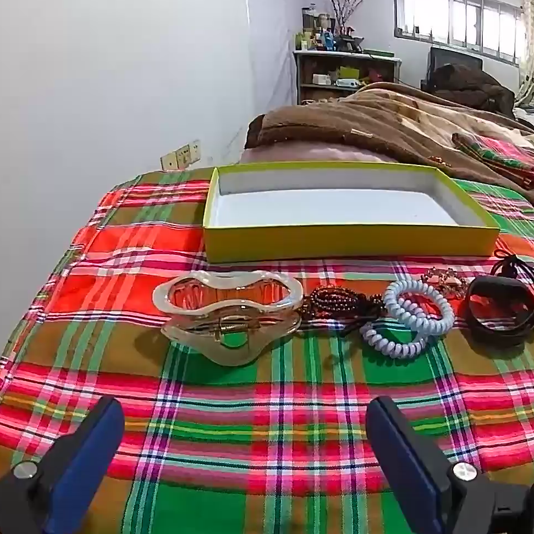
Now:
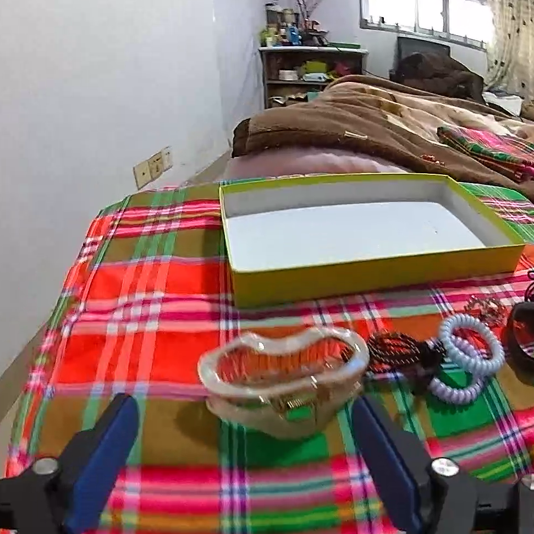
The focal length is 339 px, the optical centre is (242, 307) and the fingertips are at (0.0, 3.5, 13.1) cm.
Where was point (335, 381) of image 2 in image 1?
[263, 311]
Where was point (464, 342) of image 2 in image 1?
[413, 305]
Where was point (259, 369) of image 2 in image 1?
[205, 300]
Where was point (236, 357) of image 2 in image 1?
[188, 289]
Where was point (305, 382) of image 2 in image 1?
[234, 307]
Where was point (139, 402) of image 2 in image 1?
[109, 324]
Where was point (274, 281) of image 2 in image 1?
[242, 239]
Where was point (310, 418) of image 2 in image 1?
[244, 347]
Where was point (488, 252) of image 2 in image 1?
[458, 230]
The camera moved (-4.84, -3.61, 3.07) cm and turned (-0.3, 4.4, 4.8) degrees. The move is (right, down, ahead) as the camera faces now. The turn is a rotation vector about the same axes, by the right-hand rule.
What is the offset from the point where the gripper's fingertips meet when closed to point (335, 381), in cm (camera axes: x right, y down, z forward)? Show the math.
Same point in image 1: (263, 311)
Lens distortion: small
Without the rotation = (263, 311) rotated by (0.3, -4.4, -4.8) degrees = (237, 309)
Shift in x = 237 - 335 = -98 px
Pixels from centre = 237 - 242 = -5 px
Depth = (focal length · move right - pixels from centre · move ahead) / shift = (339 · (-4.84) - (-5) · 3.07) / (-98) = (-1640.76 - (-15.35)) / (-98) = -1625.41 / (-98) = 16.6 cm
Right of the camera ≈ 4.7 cm
Down from the camera ≈ 3.8 cm
From the fingertips = (right, down, depth) - fingertips = (4.7, 3.8, 16.6) - (0.0, 3.5, 13.1) = (4.7, 0.3, 3.5) cm
Between the fingers? no
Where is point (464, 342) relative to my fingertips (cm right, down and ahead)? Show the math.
Same point in image 1: (413, 305)
Lens distortion: too large to triangulate
Depth by eye ≈ 19.3 cm
Right of the camera ≈ 15.1 cm
Down from the camera ≈ 2.4 cm
From the fingertips = (right, down, depth) - fingertips = (15.1, 2.4, 19.3) - (0.0, 3.5, 13.1) = (15.1, -1.1, 6.2) cm
Between the fingers? no
